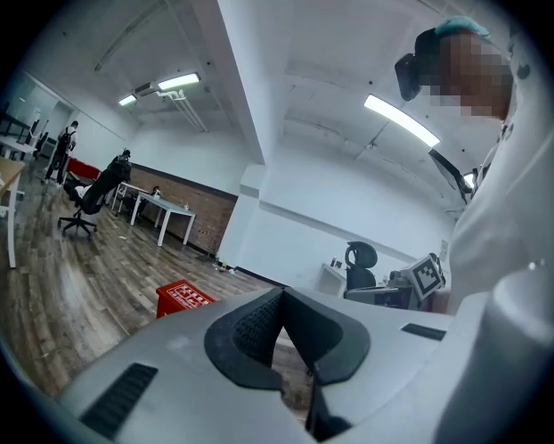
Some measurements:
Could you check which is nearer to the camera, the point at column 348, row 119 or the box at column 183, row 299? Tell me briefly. The closer one is the box at column 183, row 299.
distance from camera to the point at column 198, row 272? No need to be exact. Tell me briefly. It's 1.9 m away.
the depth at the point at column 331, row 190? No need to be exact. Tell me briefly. Close to 2.5 m.
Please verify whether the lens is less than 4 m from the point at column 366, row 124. Yes.
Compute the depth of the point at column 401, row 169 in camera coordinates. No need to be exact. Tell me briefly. 2.2 m from the camera.
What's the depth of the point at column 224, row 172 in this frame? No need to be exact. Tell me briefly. The camera is 2.8 m from the point at column 224, row 172.
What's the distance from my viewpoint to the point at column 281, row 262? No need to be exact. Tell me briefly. Around 2.6 m.
